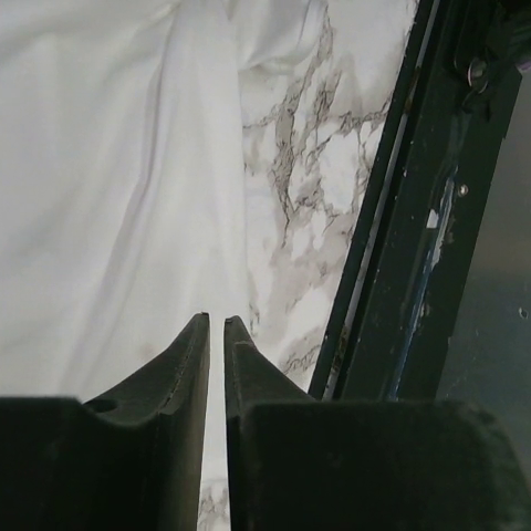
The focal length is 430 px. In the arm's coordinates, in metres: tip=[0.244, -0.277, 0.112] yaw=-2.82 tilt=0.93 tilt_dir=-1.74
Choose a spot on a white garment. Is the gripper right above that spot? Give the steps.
White garment: pixel (61, 187)
Where the gripper would land: (128, 292)
Error right in the picture ≈ -0.033 m
Error up in the picture ≈ 0.053 m
Picture right, in the arm's axes = (cos(yaw), sin(yaw)) = (cos(-2.82), sin(-2.82)) = (-0.949, -0.316)
Picture up, in the arm's axes = (-sin(yaw), cos(yaw)) = (0.316, -0.949)
Move = error right × picture right + error up × picture up = -0.033 × (-0.949, -0.316) + 0.053 × (0.316, -0.949) = (0.048, -0.040) m
Goal = tip + move = (0.244, -0.277) + (0.048, -0.040) = (0.292, -0.317) m
Distance to move = √(0.048² + (-0.040)²) = 0.062 m
Lined up (within 0.02 m)? 0.062 ≥ 0.02, so no
